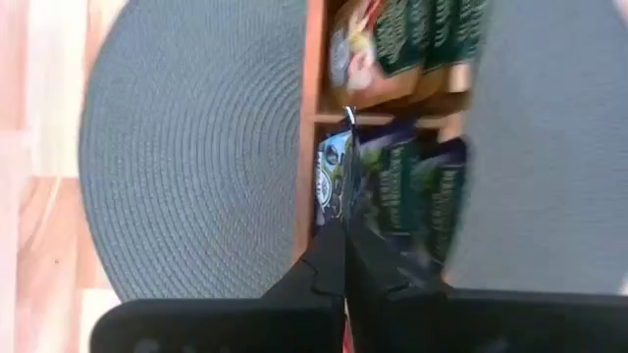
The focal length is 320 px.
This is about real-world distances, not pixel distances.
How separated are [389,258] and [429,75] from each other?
3.75 inches

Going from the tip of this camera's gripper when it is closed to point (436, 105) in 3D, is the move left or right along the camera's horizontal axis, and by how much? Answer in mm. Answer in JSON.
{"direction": "right", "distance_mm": 45}

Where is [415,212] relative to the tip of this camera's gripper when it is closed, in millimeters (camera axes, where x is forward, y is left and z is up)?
(35, -37, 3)

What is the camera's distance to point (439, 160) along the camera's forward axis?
0.458ft

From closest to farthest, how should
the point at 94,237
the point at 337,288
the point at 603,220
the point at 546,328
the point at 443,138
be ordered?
the point at 546,328 → the point at 337,288 → the point at 443,138 → the point at 603,220 → the point at 94,237

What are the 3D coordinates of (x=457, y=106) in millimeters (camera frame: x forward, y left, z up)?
(136, -63, 31)

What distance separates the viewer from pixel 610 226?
0.632 ft

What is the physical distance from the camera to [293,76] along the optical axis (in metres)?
0.212

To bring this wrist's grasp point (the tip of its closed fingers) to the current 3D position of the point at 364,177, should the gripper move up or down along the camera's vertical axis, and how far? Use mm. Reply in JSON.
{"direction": "up", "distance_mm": 19}

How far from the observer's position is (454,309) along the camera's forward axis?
38 mm

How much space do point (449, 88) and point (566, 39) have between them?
0.443 ft

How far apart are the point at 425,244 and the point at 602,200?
5.46 inches

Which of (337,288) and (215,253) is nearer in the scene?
(337,288)

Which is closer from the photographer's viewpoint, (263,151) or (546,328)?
(546,328)

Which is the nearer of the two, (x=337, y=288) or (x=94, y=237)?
(x=337, y=288)

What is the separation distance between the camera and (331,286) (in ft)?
0.203

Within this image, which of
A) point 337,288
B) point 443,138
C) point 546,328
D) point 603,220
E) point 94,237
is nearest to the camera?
point 546,328

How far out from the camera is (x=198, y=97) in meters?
0.217

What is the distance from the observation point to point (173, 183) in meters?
0.218

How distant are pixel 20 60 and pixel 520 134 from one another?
0.351 m

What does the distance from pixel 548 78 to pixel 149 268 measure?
289 mm

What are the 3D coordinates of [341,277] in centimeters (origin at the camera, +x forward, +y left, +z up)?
(6.7, -0.7, -2.1)

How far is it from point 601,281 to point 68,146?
36.4 centimetres

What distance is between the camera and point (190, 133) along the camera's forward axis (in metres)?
0.217

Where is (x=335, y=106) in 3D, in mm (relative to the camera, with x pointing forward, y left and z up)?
(173, -13, 39)

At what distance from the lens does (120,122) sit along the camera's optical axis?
0.728ft

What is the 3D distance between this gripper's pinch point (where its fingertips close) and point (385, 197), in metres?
0.049
